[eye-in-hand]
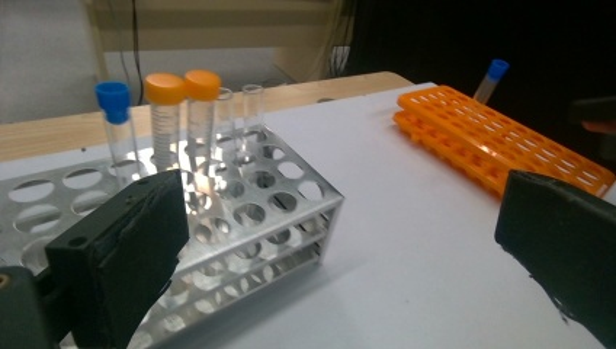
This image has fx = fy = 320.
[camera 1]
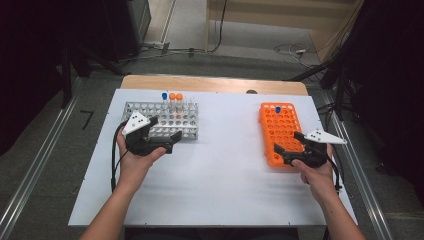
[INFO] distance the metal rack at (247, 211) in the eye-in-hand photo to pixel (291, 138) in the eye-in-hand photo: 21 cm
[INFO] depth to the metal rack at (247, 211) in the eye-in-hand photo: 19 cm
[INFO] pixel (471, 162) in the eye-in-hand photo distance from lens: 38 cm
